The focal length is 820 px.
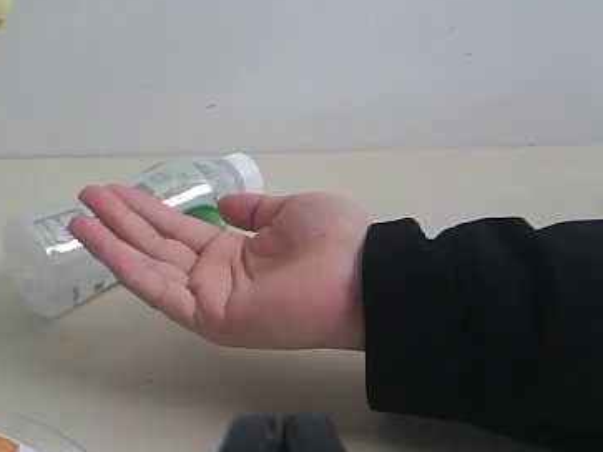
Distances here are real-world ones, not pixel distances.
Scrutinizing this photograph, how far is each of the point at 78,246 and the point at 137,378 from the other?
87 millimetres

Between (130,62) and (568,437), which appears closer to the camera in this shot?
(568,437)

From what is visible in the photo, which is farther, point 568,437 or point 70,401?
point 70,401

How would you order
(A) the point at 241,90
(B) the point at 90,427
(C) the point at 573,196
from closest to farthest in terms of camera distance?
(B) the point at 90,427 → (C) the point at 573,196 → (A) the point at 241,90

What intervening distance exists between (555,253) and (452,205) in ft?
0.923

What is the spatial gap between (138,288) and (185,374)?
86 mm

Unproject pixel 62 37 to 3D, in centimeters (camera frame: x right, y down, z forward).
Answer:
(-19.6, -15.4, 66.9)

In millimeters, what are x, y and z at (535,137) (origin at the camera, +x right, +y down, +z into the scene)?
(193, -73, 689)

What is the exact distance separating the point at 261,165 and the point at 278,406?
305 millimetres

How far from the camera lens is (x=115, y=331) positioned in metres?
0.486

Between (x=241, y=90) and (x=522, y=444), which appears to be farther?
(x=241, y=90)

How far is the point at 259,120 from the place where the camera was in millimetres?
697

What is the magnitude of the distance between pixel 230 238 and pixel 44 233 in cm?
13.6

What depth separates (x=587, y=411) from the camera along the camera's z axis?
1.055 ft

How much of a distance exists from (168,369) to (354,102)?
31.6 cm

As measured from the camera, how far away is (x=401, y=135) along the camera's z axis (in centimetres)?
69.6

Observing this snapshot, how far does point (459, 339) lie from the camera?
0.332 metres

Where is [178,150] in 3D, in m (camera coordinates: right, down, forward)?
(-0.108, -0.066, 0.716)

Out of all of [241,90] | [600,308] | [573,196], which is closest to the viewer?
[600,308]

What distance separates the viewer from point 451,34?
25.49 inches

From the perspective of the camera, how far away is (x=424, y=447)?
39.3cm

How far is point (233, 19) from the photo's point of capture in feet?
2.140

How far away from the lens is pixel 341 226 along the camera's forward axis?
36.7 centimetres
